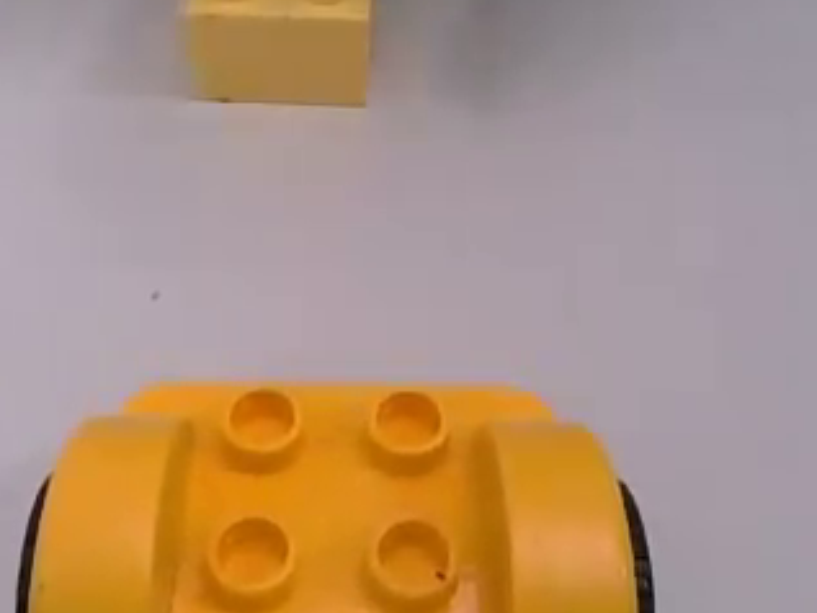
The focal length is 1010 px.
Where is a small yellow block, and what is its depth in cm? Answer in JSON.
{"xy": [279, 3], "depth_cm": 17.3}
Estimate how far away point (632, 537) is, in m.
0.10
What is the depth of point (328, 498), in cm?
10.7
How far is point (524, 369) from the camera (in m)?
0.15
